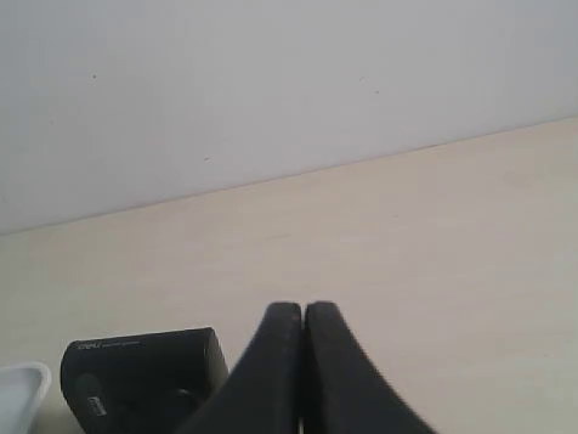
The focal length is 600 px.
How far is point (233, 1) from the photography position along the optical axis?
0.586 m

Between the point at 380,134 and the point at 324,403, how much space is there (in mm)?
607

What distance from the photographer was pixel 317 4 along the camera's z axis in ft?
1.940

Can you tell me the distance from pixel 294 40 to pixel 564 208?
1.001 feet

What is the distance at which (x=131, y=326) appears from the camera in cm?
51.2

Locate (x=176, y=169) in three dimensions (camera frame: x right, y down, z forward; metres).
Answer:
(-0.128, -0.054, 0.681)

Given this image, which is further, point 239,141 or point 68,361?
point 239,141

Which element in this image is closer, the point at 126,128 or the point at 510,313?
the point at 510,313

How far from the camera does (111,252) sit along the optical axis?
2.058 ft

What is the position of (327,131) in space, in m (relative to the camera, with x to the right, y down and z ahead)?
(0.043, -0.095, 0.665)

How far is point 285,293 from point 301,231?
9.5 cm

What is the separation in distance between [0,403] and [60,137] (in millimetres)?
293

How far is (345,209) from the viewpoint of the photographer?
60.1cm

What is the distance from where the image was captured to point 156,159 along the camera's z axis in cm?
67.3

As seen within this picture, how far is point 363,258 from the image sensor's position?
523 mm

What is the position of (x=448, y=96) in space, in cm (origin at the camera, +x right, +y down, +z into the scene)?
(17.6, -13.2, 65.0)

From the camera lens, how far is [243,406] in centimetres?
8.1

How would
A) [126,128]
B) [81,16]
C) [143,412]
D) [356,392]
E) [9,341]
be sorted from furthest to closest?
1. [126,128]
2. [81,16]
3. [9,341]
4. [143,412]
5. [356,392]

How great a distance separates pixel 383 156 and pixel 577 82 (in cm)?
22.5

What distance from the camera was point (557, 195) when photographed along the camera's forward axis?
0.543 m

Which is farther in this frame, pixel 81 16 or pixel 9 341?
pixel 81 16

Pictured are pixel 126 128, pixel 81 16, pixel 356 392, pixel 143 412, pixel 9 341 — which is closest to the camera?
pixel 356 392

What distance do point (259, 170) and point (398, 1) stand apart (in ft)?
0.783
